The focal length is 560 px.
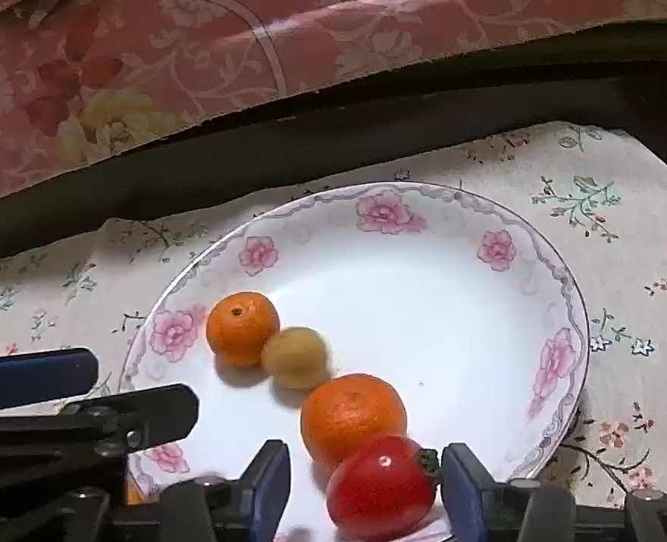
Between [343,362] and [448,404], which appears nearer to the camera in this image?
[448,404]

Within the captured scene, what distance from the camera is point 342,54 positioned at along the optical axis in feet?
0.967

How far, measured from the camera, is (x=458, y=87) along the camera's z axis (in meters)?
0.309

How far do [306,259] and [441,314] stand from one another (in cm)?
7.5

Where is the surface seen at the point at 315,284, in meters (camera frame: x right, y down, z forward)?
(-0.008, 0.006, 0.269)

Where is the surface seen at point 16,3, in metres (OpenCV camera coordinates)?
(-0.211, -0.182, 0.303)

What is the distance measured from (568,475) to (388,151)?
215mm

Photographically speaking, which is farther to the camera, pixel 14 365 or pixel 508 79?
pixel 508 79

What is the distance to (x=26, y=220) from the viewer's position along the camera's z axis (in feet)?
1.254

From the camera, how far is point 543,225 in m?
0.268

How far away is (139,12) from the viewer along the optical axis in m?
0.298

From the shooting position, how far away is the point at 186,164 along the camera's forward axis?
0.344 m

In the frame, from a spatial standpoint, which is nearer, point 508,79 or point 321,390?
point 321,390

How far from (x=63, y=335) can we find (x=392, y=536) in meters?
0.241

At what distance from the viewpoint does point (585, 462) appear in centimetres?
17.6

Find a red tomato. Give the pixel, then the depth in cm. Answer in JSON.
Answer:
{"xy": [381, 487], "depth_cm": 15.1}

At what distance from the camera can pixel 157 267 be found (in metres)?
0.332

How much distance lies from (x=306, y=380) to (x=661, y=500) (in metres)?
0.155

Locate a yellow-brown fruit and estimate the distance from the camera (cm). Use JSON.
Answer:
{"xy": [295, 358], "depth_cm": 21.7}
